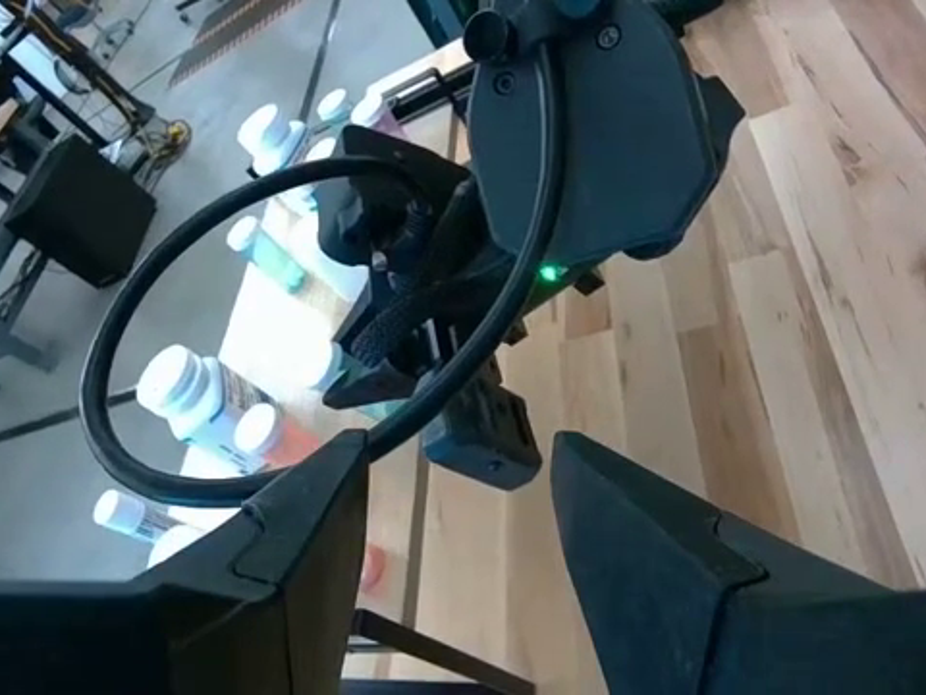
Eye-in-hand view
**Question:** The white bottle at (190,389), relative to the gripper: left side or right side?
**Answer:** left

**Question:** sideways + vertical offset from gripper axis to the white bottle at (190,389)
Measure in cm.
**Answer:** 13.5 cm left, 8.0 cm down

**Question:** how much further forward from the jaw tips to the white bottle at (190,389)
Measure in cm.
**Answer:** 21.9 cm

